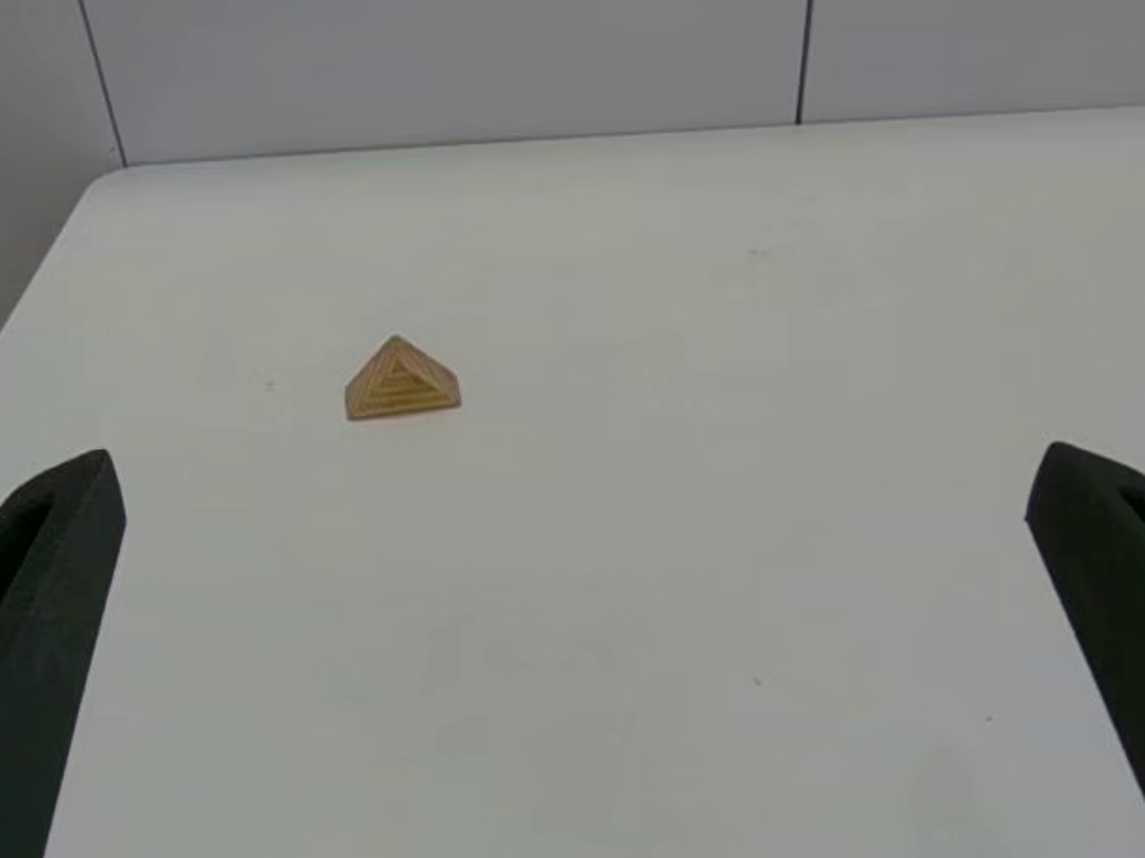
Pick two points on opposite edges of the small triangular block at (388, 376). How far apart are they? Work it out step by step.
Actual size ~ 4.0 cm
Endpoints: (351, 381), (446, 369)
Apparent size = sqrt((446 - 351)**2 + (381 - 369)**2) = 96 px
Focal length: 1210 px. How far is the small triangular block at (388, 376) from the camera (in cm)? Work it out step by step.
Distance from the camera = focal length * actual size / apparent size = 1210 * 4.0 / 96 = 50.4 cm
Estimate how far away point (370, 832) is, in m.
0.35
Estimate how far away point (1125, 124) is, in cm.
68.3
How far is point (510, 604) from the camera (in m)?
0.42
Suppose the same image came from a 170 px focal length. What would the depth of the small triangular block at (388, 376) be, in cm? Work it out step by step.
Distance from the camera = focal length * actual size / apparent size = 170 * 4.0 / 96 = 7.1 cm
